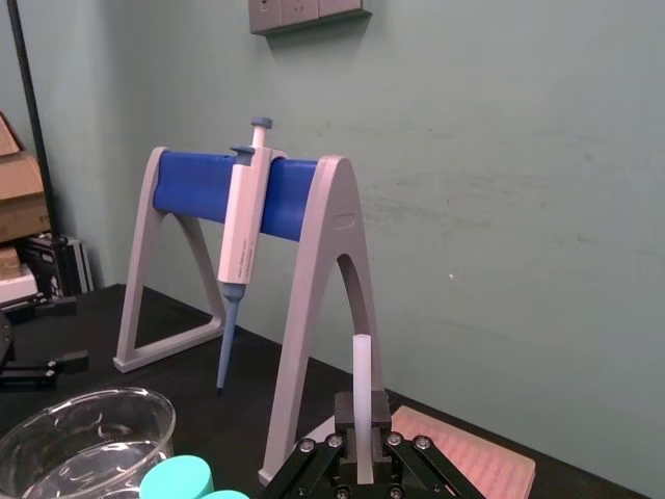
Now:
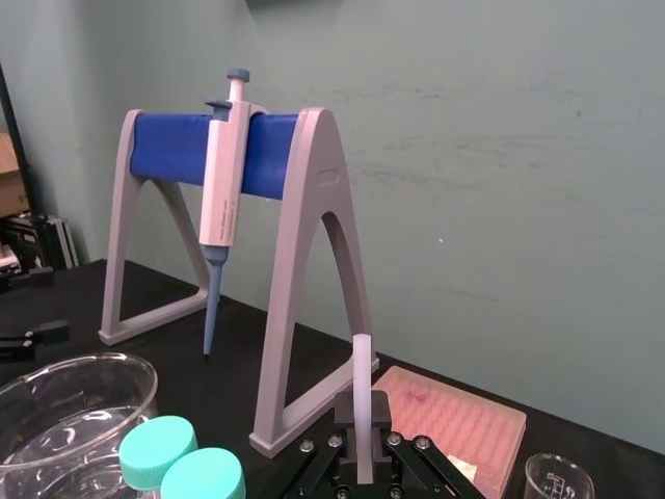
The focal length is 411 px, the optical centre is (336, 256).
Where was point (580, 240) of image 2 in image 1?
[590, 281]
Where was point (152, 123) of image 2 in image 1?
[176, 161]
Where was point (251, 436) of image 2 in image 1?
[261, 472]
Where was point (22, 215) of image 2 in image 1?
[41, 235]
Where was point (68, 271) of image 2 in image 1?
[86, 297]
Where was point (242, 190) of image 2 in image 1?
[261, 230]
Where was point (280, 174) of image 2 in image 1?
[298, 216]
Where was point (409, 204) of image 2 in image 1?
[421, 239]
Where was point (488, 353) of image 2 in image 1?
[498, 391]
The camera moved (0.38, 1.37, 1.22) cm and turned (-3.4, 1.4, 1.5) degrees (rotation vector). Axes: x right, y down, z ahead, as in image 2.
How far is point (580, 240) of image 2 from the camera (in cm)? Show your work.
Same point in image 1: (590, 281)
Lens distortion: small
With the camera's turn undone = (590, 281) rotated by (3.4, -1.4, -1.5) degrees = (576, 250)
Parallax in y = 250 - 240 = 10 px
Pixels from centre = 250 - 256 = -6 px
Depth = (focal length * move down - pixels from centre * move ahead) / parallax = (411 * 1.37 - (-6) * 1.22) / 10 = (563.07 - (-7.32)) / 10 = 570.39 / 10 = 57.0 cm
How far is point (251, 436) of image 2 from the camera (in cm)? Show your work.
Same point in image 1: (261, 472)
Lens distortion: small
With the camera's turn undone = (261, 472) rotated by (3.4, -1.4, -1.5) degrees = (258, 445)
Parallax in y = 445 - 436 = 9 px, too small to triangulate
Depth: about 34.4 cm
